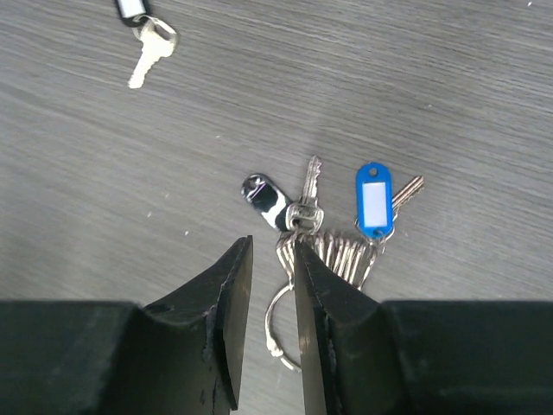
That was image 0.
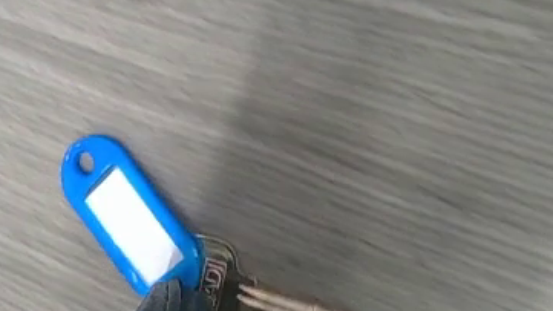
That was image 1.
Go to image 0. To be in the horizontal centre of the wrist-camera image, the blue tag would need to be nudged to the left.
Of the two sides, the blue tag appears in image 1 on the left.
